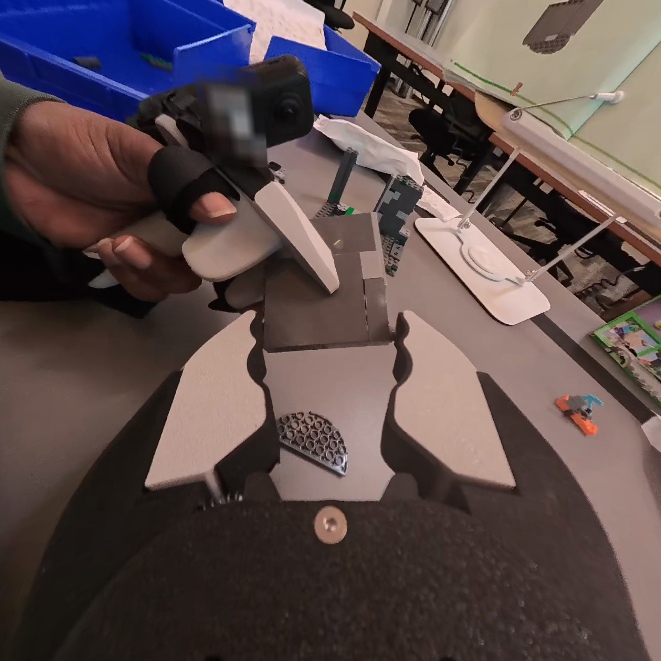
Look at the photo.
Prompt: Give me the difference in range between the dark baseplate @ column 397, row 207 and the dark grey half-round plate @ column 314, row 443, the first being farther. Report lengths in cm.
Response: Approximately 17.1 cm.

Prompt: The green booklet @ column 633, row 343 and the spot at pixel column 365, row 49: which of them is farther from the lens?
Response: The spot at pixel column 365, row 49 is the farther one.

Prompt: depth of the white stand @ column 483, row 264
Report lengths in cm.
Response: 43.7 cm from the camera.

